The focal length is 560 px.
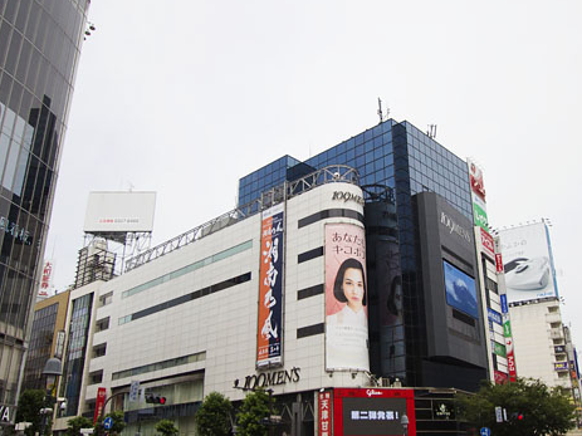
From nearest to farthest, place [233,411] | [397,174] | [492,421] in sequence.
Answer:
1. [492,421]
2. [233,411]
3. [397,174]

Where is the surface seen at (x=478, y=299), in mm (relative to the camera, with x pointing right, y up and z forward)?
(23439, -10262, 67727)

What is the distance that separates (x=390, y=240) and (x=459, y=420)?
20762 millimetres

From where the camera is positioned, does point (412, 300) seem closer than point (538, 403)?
No

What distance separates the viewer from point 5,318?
39135 millimetres

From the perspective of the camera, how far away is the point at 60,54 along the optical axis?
45.5 m

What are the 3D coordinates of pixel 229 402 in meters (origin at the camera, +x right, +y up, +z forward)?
(-5.88, -18.57, 55.94)

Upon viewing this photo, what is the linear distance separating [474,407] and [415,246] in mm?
20067

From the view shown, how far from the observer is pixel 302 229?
6153 cm

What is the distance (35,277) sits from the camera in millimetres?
42078

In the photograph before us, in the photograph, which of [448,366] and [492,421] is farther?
[448,366]

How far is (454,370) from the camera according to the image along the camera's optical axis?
6086 centimetres

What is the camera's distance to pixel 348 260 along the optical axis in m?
57.2

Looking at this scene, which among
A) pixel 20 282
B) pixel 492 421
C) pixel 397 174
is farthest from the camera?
pixel 397 174

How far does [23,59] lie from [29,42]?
163 cm

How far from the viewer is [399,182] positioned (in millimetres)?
68867

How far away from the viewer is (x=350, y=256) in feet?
189

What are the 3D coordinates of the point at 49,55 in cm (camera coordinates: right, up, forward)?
(-1781, 1199, 4423)

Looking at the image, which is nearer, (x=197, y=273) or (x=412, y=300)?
(x=412, y=300)

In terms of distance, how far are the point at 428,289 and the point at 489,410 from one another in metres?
15.7

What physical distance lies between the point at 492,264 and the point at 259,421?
3985cm

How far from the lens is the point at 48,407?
2543 centimetres

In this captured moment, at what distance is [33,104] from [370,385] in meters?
37.8
